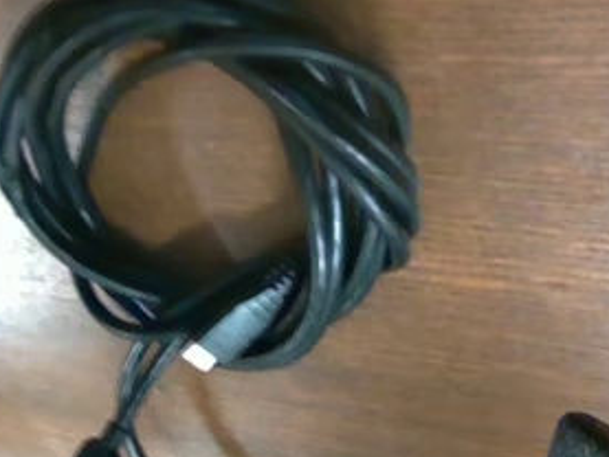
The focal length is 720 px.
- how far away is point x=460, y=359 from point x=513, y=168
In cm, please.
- Approximately 5.9 centimetres.
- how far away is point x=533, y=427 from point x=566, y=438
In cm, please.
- Approximately 12.2 centimetres.
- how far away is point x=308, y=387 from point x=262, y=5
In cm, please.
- Approximately 12.6 centimetres.
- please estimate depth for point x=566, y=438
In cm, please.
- Approximately 9.8 centimetres.
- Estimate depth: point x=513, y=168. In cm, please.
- Approximately 18.5 centimetres.
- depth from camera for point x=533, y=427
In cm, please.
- Approximately 21.3 centimetres.
